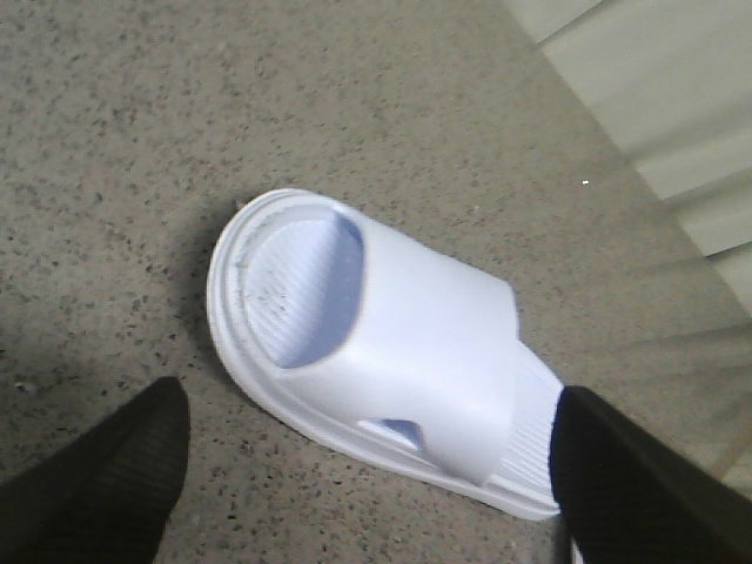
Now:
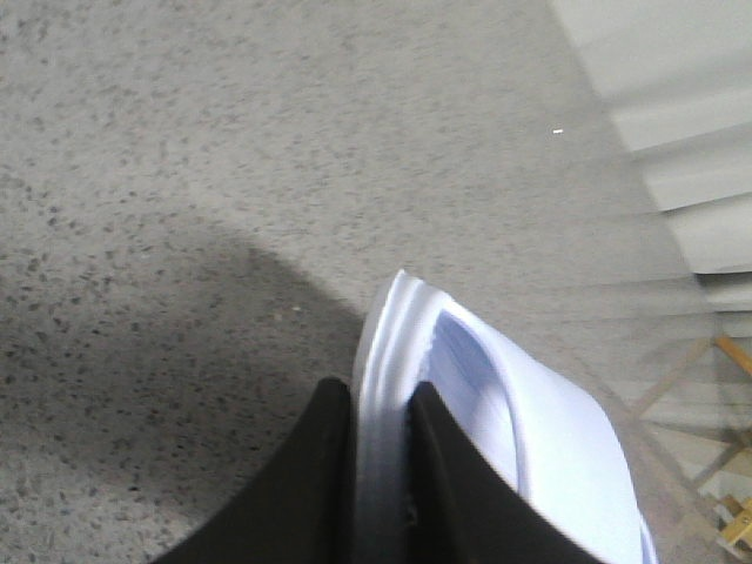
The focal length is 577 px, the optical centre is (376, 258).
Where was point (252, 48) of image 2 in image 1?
[299, 122]
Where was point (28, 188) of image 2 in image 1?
[127, 241]
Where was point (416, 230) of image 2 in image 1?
hidden
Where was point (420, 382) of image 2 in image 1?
moved
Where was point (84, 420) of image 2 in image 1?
hidden
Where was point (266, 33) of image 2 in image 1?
[309, 109]
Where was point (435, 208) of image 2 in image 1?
[478, 254]
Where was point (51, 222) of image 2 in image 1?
[146, 270]
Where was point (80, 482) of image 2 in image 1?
hidden
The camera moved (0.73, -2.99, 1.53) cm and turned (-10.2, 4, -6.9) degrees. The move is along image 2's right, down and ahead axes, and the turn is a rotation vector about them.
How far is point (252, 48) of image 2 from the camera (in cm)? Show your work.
Same point in image 1: (299, 122)
Lens distortion: small
Without the rotation = (299, 122) rotated by (10.2, -4, 6.9) degrees = (276, -6)
Parallax in y = -6 - 48 = -54 px
Pixels from centre = -6 - 258 = -264 px
Depth = (focal length * move down - pixels from centre * move ahead) / parallax = (577 * (-2.99) - (-264) * 1.53) / (-54) = (-1725.23 - (-403.92)) / (-54) = -1321.31 / (-54) = 24.5 cm
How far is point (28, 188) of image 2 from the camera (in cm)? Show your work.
Same point in image 1: (127, 241)
Lens distortion: small
Without the rotation = (127, 241) rotated by (10.2, -4, 6.9) degrees = (81, 100)
Parallax in y = 100 - 188 = -88 px
Pixels from centre = 100 - 258 = -158 px
Depth = (focal length * move down - pixels from centre * move ahead) / parallax = (577 * (-2.99) - (-158) * 1.53) / (-88) = (-1725.23 - (-241.74)) / (-88) = -1483.49 / (-88) = 16.9 cm
